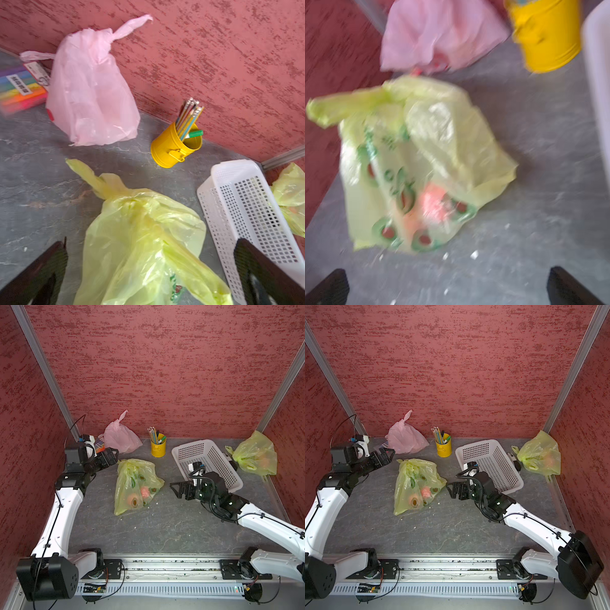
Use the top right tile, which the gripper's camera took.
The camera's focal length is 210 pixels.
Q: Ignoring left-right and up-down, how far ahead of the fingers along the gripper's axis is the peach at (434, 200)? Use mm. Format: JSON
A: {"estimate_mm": 165}
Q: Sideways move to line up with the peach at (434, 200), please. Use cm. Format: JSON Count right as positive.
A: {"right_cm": -1.5}
